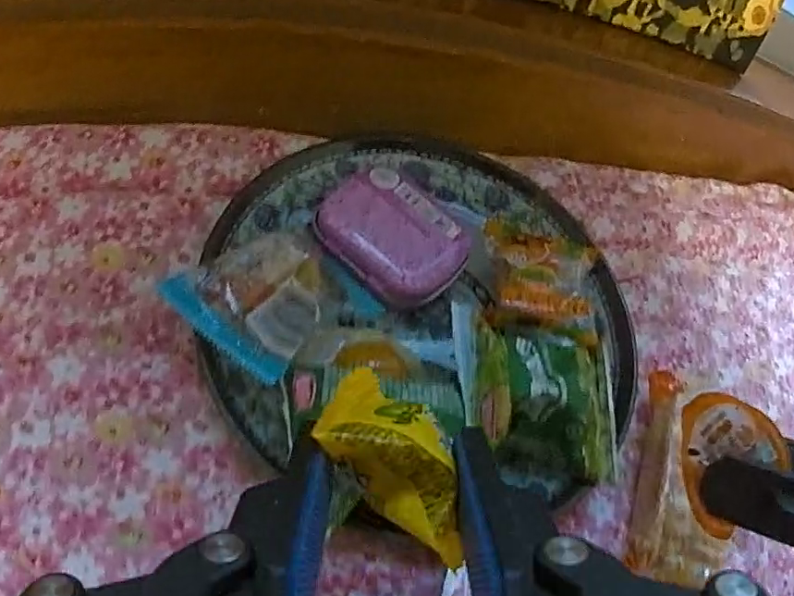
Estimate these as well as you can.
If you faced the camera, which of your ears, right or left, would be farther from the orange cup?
Right
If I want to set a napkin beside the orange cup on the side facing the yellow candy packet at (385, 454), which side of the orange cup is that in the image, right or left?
Left
